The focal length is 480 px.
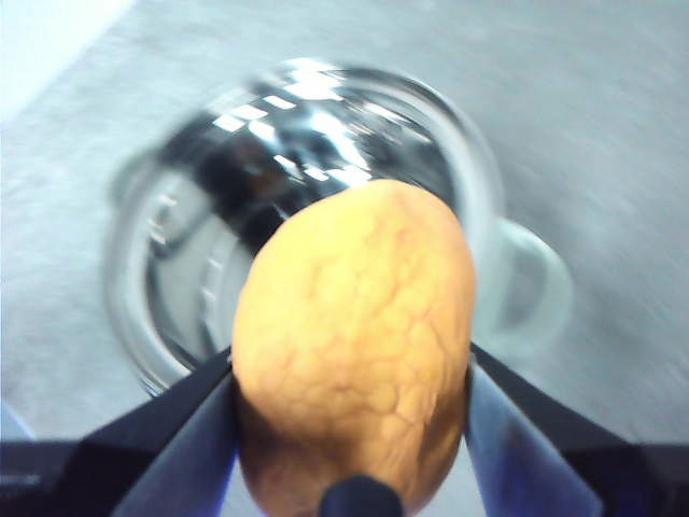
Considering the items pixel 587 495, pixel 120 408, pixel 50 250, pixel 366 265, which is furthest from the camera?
pixel 50 250

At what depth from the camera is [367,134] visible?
1.046 ft

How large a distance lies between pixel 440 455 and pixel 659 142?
404mm

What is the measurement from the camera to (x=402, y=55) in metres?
0.529

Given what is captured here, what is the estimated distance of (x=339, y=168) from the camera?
339mm

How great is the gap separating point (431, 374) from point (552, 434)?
23mm

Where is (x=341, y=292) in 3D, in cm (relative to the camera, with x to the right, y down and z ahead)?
(-0.2, 0.7, 9.0)

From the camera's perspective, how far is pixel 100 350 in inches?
17.33

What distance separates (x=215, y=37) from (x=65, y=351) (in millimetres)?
423

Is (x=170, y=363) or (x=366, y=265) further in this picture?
(x=170, y=363)

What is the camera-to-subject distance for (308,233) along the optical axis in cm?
10.0

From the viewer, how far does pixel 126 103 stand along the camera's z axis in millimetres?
608

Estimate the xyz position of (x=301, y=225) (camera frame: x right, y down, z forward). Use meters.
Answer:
(-0.011, -0.007, 0.102)

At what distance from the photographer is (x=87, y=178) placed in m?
0.559

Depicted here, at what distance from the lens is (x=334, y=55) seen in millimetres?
558

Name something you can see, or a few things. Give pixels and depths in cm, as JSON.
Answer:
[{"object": "pot", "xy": [282, 181], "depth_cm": 35.6}]

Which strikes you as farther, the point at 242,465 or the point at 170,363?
the point at 170,363
